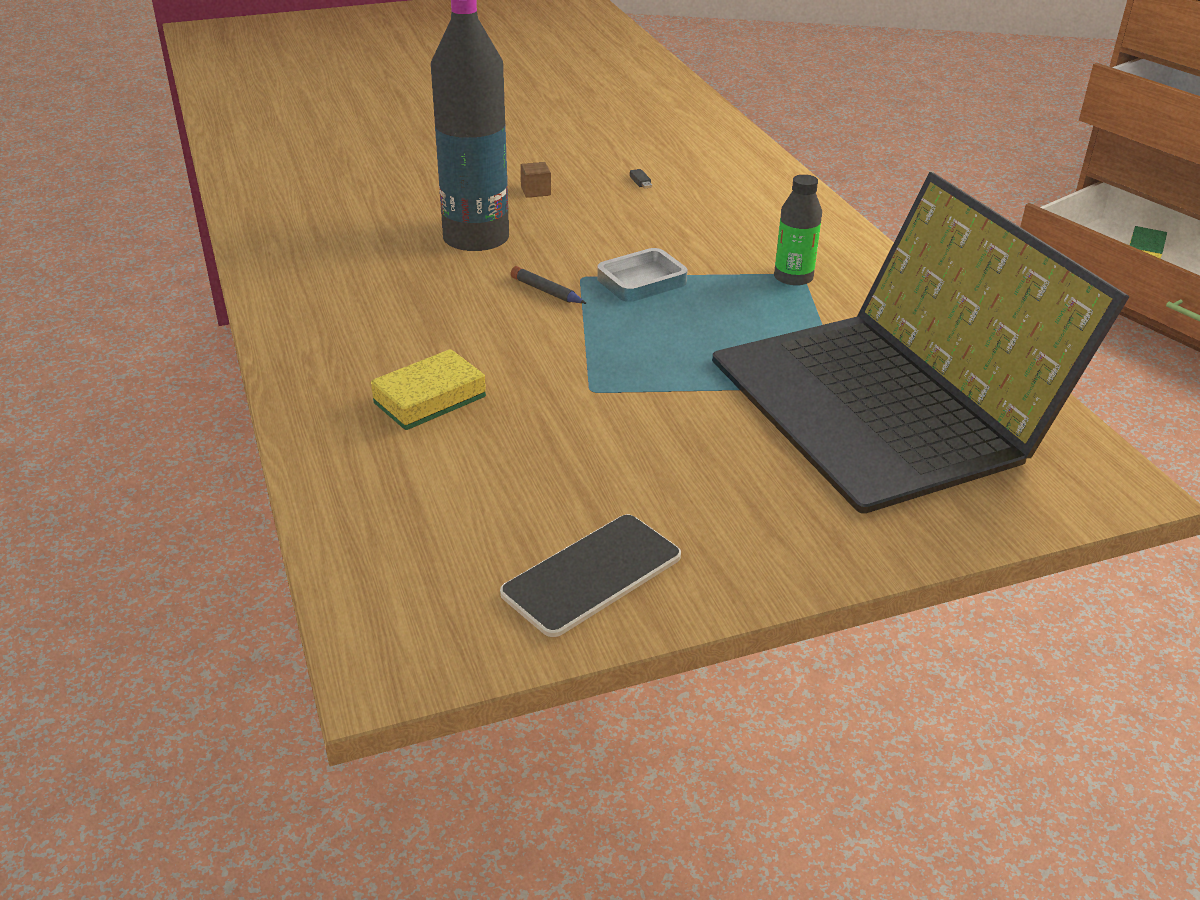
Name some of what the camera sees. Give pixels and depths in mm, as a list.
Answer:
- marker [545, 285]: 1486 mm
- sponge [428, 389]: 1274 mm

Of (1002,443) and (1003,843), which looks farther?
(1003,843)

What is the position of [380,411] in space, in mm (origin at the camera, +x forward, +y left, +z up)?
(1292, 233, 41)

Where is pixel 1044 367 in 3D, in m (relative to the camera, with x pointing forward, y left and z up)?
(1.213, -0.444, 0.082)

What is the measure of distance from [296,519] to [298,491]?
4.2cm

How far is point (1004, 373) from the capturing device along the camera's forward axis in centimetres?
125.3

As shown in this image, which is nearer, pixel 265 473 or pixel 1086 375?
pixel 265 473

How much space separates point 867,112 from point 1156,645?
7.330 ft

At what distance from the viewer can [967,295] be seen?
1302 millimetres

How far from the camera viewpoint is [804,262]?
1501mm

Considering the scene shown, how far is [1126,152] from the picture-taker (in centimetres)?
260.3

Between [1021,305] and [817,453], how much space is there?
10.27 inches

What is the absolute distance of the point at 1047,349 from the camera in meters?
1.211

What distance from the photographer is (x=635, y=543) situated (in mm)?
1117

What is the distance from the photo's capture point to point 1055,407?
3.934 feet

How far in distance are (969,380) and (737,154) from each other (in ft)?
2.259

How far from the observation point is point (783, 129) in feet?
11.846
